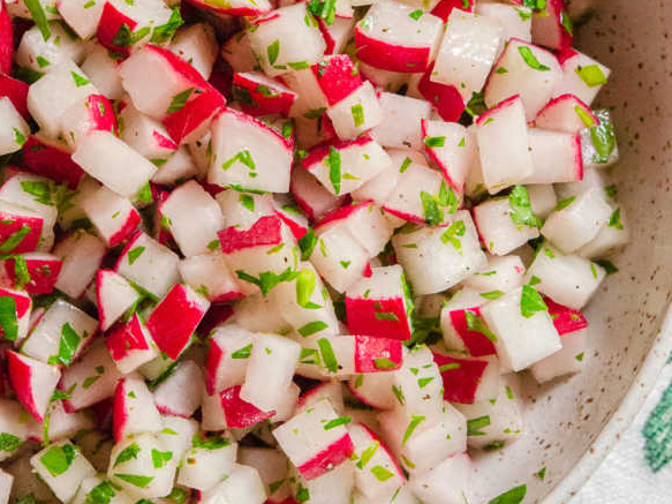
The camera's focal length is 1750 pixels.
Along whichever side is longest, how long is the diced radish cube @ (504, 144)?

0.6 in

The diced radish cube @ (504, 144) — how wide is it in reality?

0.3 in

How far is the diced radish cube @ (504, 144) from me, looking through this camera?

10.9 in

